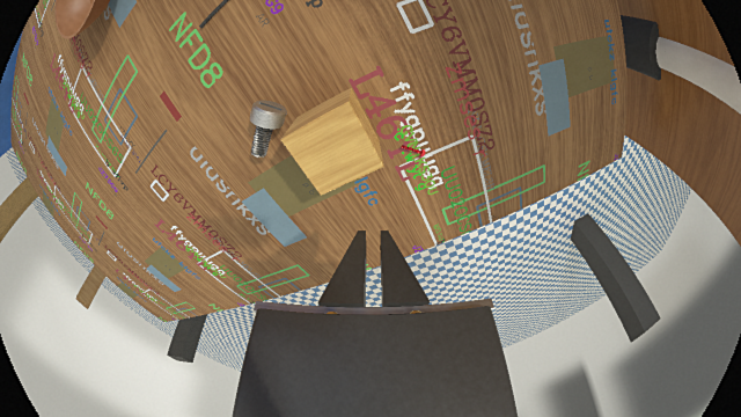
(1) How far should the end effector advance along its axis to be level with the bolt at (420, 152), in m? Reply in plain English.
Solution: In the pointing direction, the distance still to close between the jaws and the bolt at (420, 152) is 0.108 meters.
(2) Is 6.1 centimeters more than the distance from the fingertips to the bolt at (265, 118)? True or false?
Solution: false
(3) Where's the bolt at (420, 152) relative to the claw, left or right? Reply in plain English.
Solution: Aligning the TCP with the bolt at (420, 152) requires a shift to the right.
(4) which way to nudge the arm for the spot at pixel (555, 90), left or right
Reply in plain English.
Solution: In the photo, the spot at pixel (555, 90) is found to the right of the gripper.
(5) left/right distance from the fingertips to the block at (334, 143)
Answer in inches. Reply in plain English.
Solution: To line the gripper up with the block at (334, 143), it needs to move 1.0 inches to the left.
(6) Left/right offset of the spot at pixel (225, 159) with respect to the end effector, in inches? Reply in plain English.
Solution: The TCP must translate sideways to align with the spot at pixel (225, 159), by 6.0 inches to the left.
